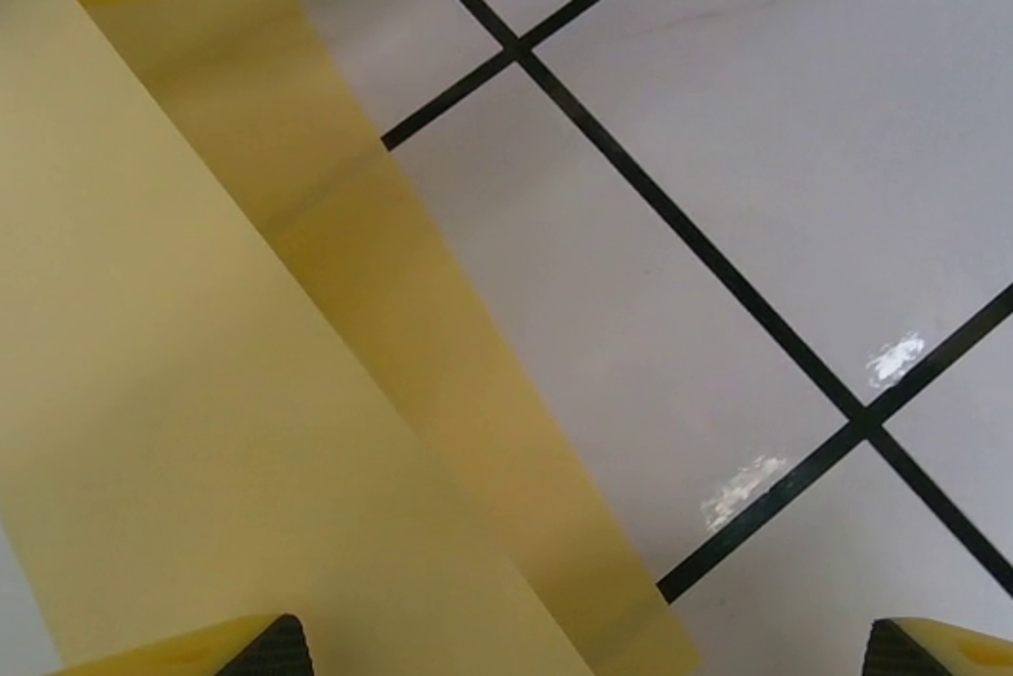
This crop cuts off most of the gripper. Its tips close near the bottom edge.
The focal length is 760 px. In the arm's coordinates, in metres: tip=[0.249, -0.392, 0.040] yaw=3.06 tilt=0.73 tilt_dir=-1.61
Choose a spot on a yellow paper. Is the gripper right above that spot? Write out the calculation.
Yellow paper: pixel (233, 63)
Where the gripper would land: (591, 636)
Gap right in the picture ≈ -0.075 m
Gap up in the picture ≈ 0.112 m
Picture right, in the arm's axes = (cos(yaw), sin(yaw)) = (cos(3.06), sin(3.06)) = (-0.997, 0.082)
Picture up, in the arm's axes = (-sin(yaw), cos(yaw)) = (-0.082, -0.997)
Move = gap right × picture right + gap up × picture up = -0.075 × (-0.997, 0.082) + 0.112 × (-0.082, -0.997) = (0.066, -0.118) m
Goal = tip + move = (0.249, -0.392) + (0.066, -0.118) = (0.315, -0.510) m
Length of the move = √(0.066² + (-0.118)²) = 0.135 m
Lined up (within 0.02 m)? 0.135 ≥ 0.02, so no
